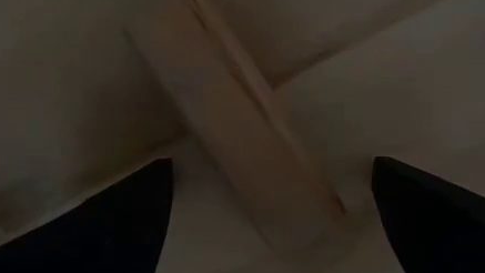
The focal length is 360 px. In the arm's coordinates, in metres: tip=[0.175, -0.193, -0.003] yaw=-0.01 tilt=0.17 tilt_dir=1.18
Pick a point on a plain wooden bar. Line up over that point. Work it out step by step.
Plain wooden bar: pixel (238, 133)
Spot straight below the gripper: (273, 172)
Offset right in the image ≈ -0.010 m
Offset up in the image ≈ 0.013 m
Image right, in the arm's axes = (cos(yaw), sin(yaw)) = (cos(-0.01), sin(-0.01)) = (1.000, -0.010)
Image up, in the arm's axes = (-sin(yaw), cos(yaw)) = (0.010, 1.000)
Move = offset right · image right + offset up · image up = -0.010 · (1.000, -0.010) + 0.013 · (0.010, 1.000) = (-0.010, 0.013) m
Goal = tip + move = (0.175, -0.193) + (-0.010, 0.013) = (0.165, -0.180) m
Length of the move = √((-0.010)² + 0.013²) = 0.016 m
Lined up already (within 0.02 m)? 0.016 < 0.02, so yes
